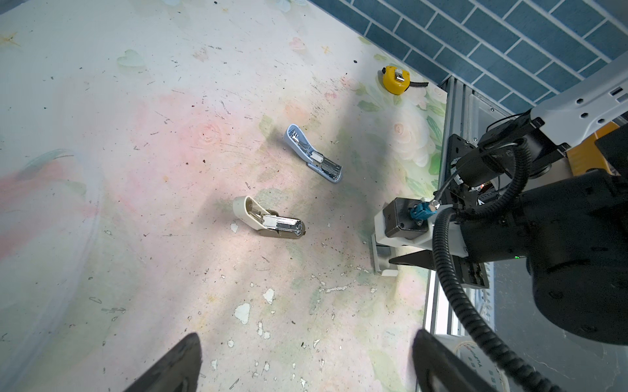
The sideways direction that takes the gripper toward the beige stapler @ (268, 222) is left.
Horizontally, the gripper falls on this side of the blue stapler @ (312, 157) in the photo: left
Looking at the image, the blue stapler @ (312, 157) is positioned relative to the beige stapler @ (268, 222) in this vertical direction: up.
